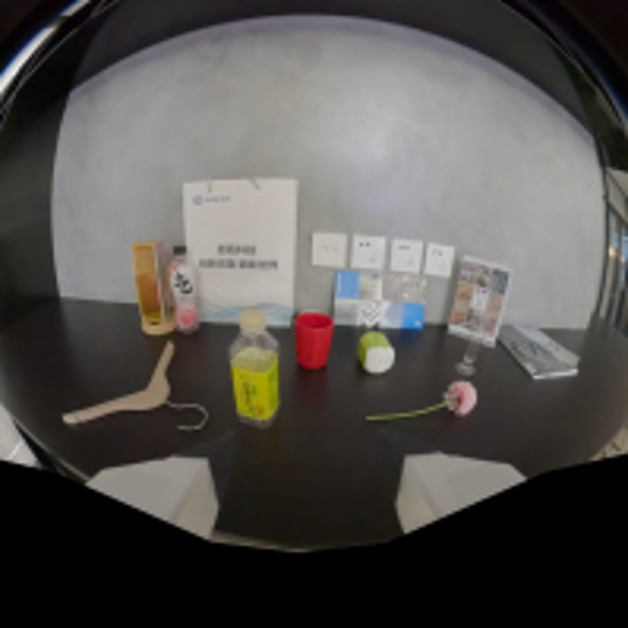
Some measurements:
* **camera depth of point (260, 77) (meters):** 0.514
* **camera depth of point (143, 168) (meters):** 0.604
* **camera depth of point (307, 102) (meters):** 0.545
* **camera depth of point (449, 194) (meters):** 0.617
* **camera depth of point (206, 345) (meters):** 0.571
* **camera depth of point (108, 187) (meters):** 0.617
